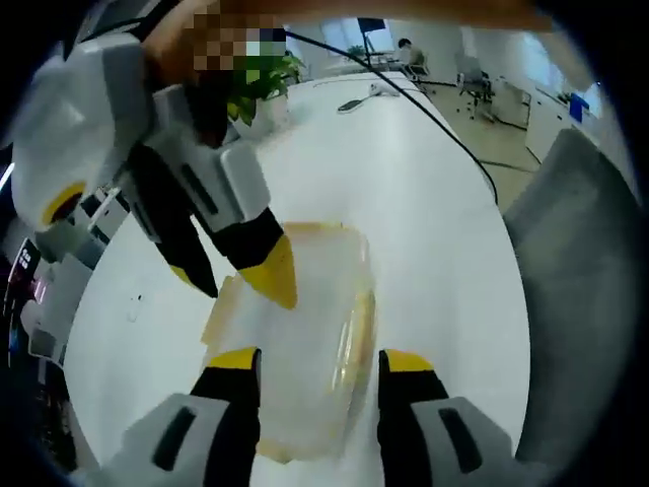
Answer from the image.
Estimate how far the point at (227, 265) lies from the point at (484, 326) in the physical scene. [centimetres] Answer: The distance is about 31.6 cm.
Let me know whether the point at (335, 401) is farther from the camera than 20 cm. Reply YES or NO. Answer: NO
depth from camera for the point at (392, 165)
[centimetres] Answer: The point at (392, 165) sits about 32.7 cm away.
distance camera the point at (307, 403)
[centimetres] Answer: I'd estimate 15.4 cm.
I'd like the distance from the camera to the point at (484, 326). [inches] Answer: 5.9 in from the camera.
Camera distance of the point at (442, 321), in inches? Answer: It's roughly 6.6 in from the lens.
